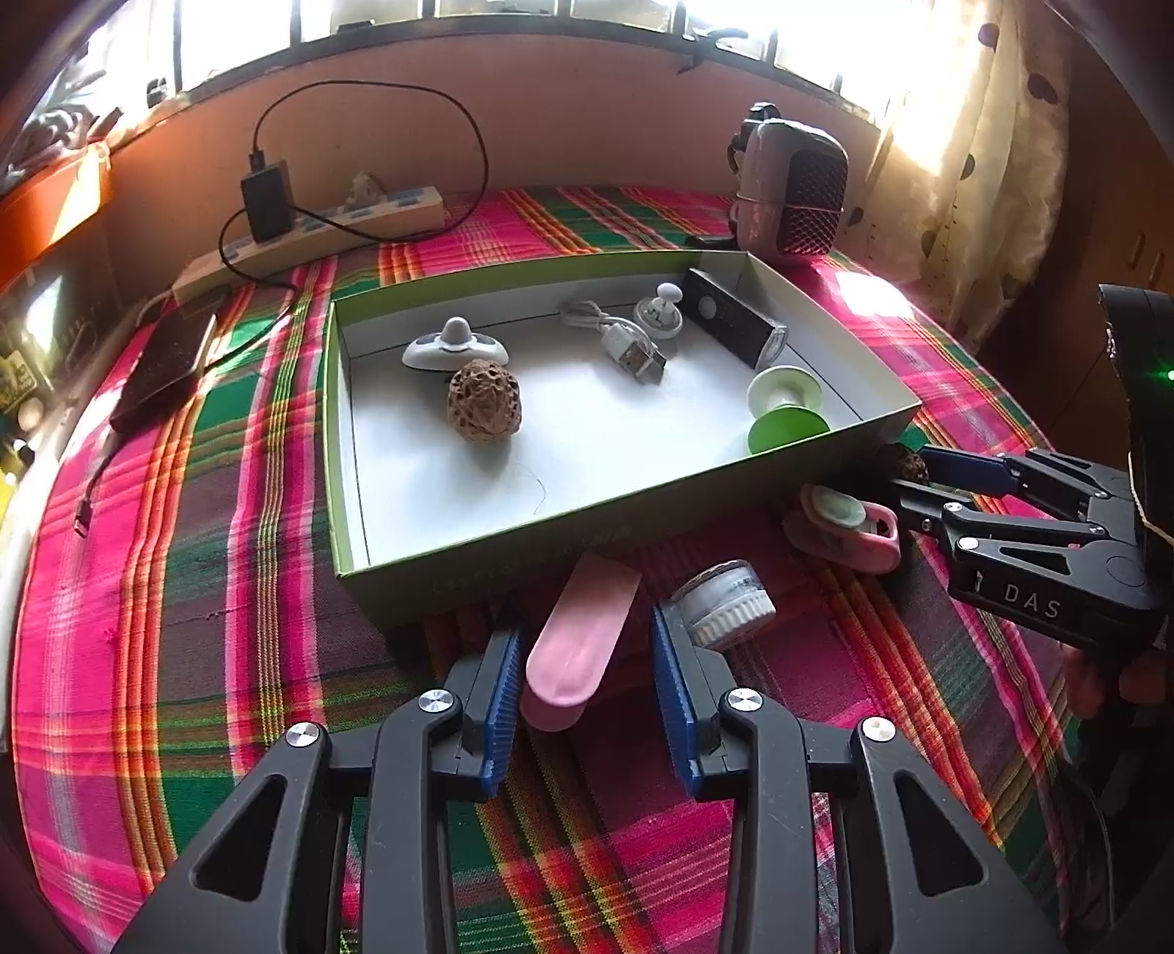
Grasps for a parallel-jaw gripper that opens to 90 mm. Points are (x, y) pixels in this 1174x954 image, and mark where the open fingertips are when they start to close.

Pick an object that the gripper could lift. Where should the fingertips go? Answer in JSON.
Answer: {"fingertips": [[423, 434], [550, 419]]}

